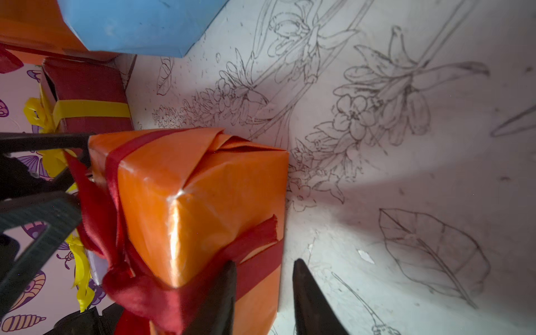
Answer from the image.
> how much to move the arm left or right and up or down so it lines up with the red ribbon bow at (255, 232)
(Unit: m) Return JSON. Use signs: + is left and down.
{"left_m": 0.005, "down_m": -0.010}
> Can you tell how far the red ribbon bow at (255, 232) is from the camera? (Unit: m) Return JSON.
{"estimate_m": 0.104}
